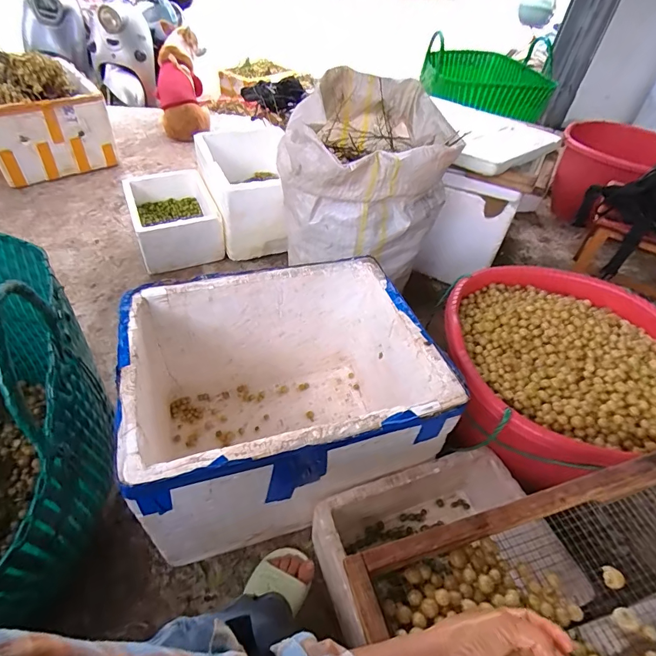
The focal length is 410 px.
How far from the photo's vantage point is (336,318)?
0.899 meters

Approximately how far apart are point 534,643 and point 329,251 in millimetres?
795

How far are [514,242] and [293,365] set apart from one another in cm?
105.8

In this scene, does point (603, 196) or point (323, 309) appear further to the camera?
point (603, 196)

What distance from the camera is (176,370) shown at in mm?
861

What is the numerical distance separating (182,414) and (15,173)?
53.74 inches

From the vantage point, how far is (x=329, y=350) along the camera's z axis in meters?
0.974

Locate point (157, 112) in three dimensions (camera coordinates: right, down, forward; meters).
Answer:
(-0.894, -1.133, 2.054)

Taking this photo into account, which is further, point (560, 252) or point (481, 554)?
point (560, 252)

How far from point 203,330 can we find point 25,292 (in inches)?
13.89

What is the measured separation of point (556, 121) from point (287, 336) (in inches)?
85.26

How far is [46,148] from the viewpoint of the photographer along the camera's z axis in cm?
148.4

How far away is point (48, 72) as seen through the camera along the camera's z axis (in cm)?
145.4

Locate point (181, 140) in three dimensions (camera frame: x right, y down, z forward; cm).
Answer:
(-69.6, -89.1, 186.8)

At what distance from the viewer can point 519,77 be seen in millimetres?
1863

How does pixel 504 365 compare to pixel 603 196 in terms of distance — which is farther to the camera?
pixel 603 196

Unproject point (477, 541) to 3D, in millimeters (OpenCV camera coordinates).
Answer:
(175, 250, 499)

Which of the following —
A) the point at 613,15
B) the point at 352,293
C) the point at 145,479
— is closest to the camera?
the point at 145,479

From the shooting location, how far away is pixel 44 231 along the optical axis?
1346 mm

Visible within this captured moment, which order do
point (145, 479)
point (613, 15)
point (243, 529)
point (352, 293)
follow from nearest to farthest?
point (145, 479) → point (243, 529) → point (352, 293) → point (613, 15)

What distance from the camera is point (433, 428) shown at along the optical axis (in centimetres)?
63.7

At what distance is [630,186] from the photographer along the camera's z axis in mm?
1129

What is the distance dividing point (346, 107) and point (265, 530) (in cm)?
92.8
